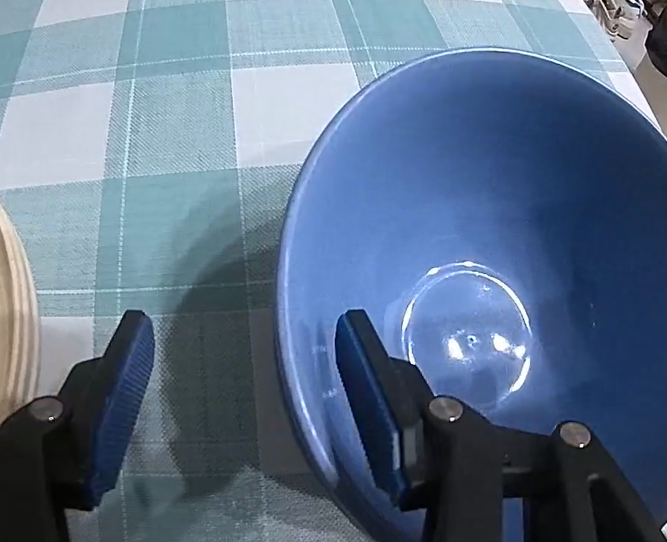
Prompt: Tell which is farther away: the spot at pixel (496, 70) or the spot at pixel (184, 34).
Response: the spot at pixel (184, 34)

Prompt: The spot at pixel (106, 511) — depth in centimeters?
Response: 16.5 cm

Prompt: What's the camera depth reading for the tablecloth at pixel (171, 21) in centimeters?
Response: 26.2 cm

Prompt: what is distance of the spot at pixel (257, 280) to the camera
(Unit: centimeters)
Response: 21.1 cm

